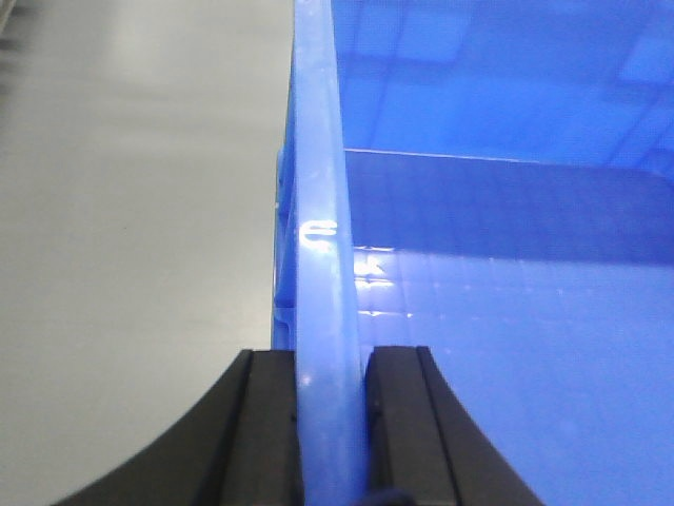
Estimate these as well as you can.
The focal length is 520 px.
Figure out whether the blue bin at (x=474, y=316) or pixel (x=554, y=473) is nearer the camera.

pixel (x=554, y=473)

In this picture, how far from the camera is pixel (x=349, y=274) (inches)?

4.6 in

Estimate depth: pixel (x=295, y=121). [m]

0.160 m

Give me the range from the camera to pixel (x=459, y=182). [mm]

365 mm

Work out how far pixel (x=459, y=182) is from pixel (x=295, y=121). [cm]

22.9 cm

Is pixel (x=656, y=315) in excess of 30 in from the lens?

no

